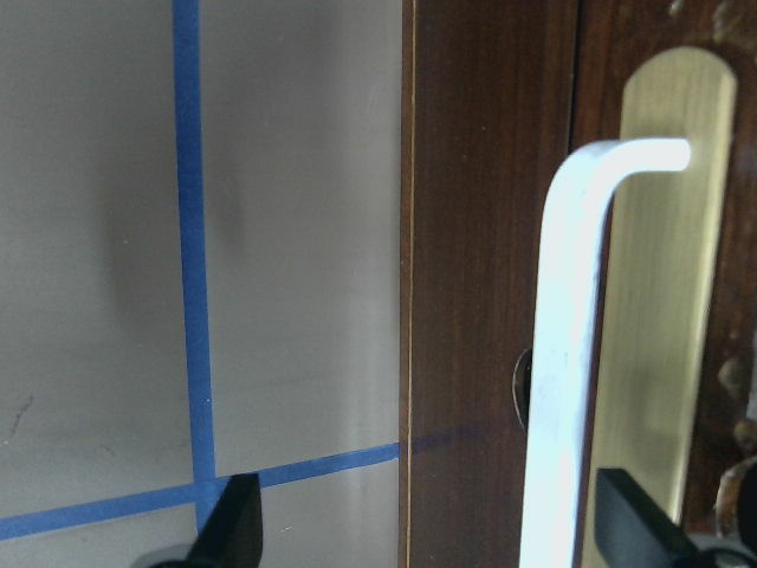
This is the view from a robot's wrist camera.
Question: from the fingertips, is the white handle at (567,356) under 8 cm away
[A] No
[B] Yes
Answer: [B]

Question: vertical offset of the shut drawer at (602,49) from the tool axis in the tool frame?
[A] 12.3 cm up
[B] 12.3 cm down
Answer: [A]

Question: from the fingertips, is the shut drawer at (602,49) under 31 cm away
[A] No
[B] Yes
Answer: [B]

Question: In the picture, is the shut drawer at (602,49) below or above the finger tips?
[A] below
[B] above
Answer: [B]

